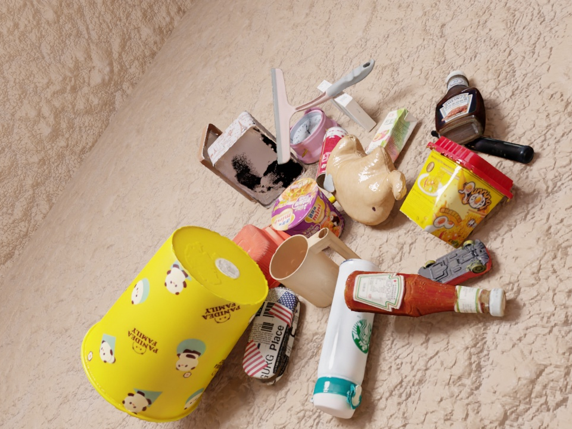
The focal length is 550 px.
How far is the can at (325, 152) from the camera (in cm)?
109.9
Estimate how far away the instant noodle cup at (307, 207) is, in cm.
99.0
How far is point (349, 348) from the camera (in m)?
0.750
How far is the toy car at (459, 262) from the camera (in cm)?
75.1
